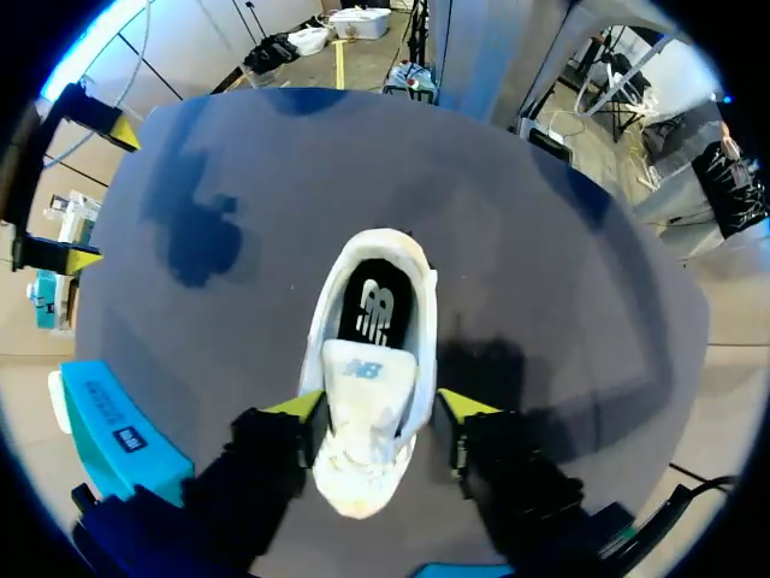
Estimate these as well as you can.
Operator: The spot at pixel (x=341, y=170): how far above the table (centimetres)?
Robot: roughly 0.0 centimetres
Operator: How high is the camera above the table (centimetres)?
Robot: roughly 26.2 centimetres
